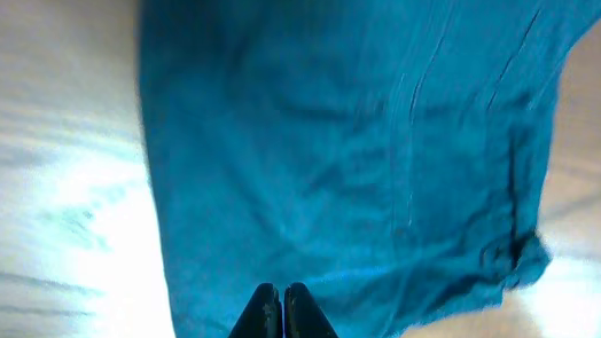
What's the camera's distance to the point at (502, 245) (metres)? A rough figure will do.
0.29 metres
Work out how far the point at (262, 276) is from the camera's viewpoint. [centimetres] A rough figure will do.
23 centimetres
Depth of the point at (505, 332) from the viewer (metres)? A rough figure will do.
0.31 metres
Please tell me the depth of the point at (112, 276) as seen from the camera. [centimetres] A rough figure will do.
20 centimetres
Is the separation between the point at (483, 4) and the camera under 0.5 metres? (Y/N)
Y
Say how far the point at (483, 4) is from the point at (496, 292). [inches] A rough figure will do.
8 inches
